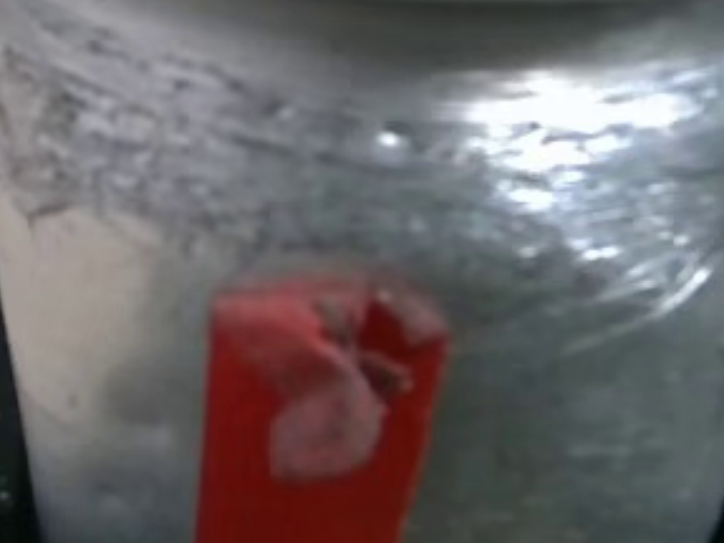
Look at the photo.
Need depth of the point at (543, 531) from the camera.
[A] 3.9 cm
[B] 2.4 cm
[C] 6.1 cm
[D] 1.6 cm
C

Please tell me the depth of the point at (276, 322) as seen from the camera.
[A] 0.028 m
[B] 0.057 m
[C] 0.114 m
B

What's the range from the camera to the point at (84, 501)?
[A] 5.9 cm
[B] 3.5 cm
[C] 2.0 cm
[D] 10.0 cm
A

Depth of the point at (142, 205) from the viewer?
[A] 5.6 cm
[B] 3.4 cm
A

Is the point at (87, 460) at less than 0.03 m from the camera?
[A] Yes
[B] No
B

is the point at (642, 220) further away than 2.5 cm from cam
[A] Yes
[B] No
A

